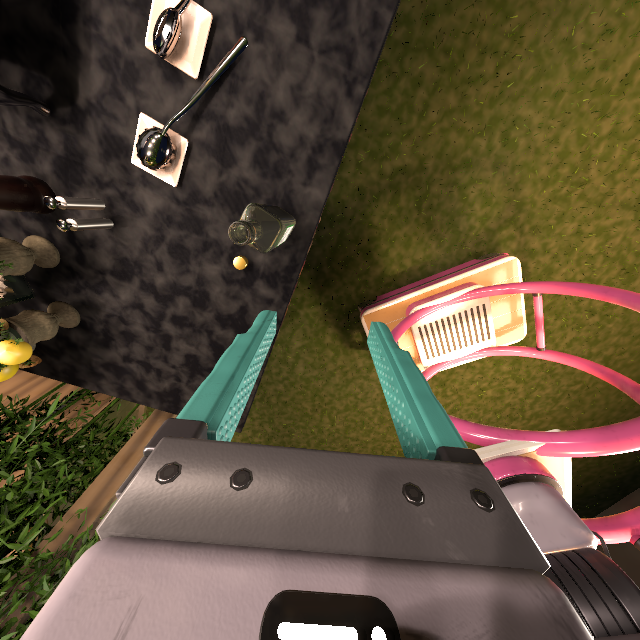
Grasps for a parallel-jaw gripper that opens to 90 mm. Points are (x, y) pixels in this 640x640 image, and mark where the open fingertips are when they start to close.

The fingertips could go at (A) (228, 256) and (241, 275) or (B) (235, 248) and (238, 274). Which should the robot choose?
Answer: B

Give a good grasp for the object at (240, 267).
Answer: [[235, 251], [248, 271]]

